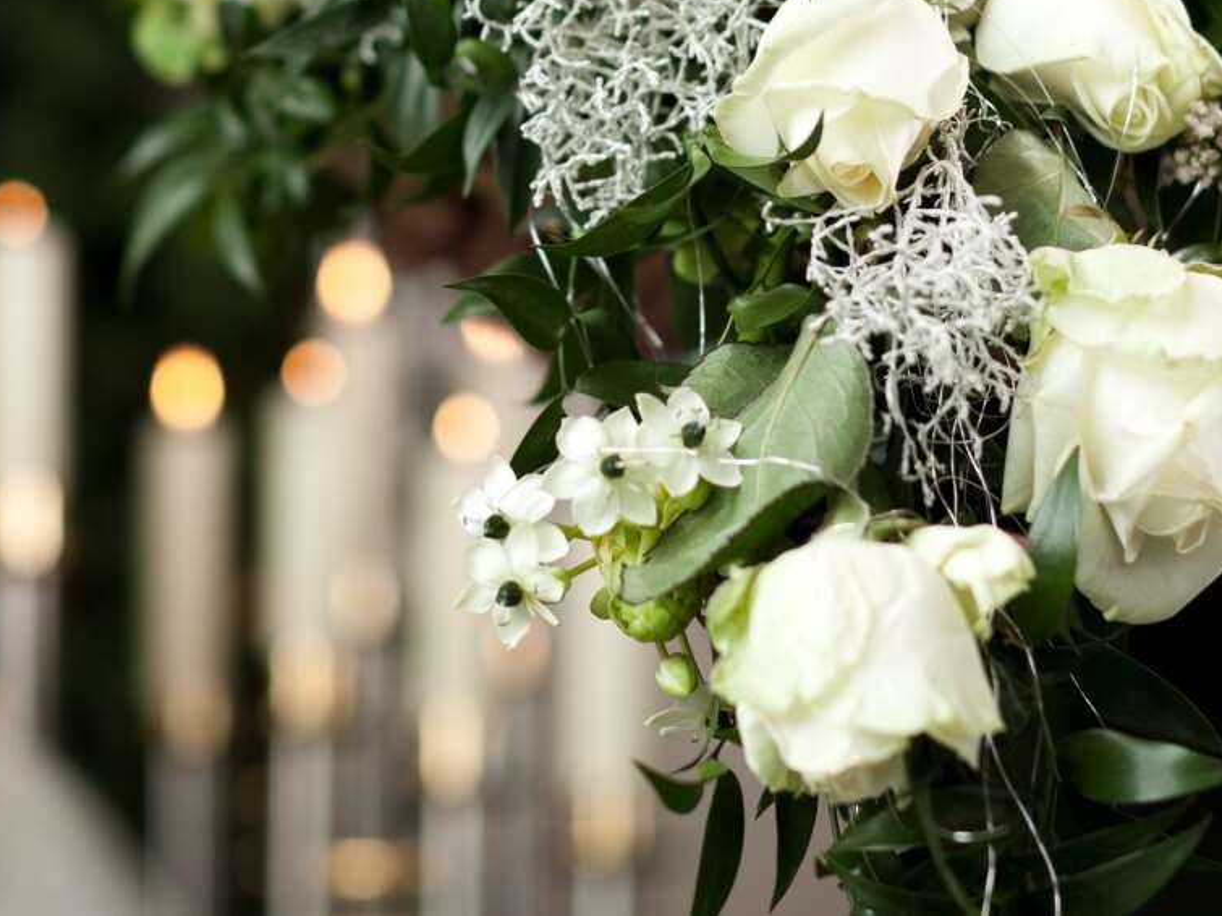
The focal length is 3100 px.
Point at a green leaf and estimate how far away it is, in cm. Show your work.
Location: (771, 492)
Edges: (651, 601), (863, 363)
Apparent size = √((863 − 651)² + (601 − 363)²) = 319 px
Physical size ≈ 5.8 cm
Depth = focal length × physical size / apparent size = 3100 × 5.8 / 319 = 56.4 cm
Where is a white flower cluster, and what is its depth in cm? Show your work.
Location: (596, 496)
Edges: (455, 602), (725, 418)
Apparent size = √((725 − 455)² + (602 − 418)²) = 327 px
Physical size ≈ 6.0 cm
Depth = focal length × physical size / apparent size = 3100 × 6.0 / 327 = 56.9 cm
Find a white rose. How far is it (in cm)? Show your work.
Location: (1159, 421)
Edges: (1125, 246), (1187, 602)
Apparent size = √((1187 − 1125)² + (602 − 246)²) = 361 px
Physical size ≈ 6.5 cm
Depth = focal length × physical size / apparent size = 3100 × 6.5 / 361 = 55.8 cm
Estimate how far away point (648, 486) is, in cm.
56.8
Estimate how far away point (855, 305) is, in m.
0.590
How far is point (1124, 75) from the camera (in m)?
0.592
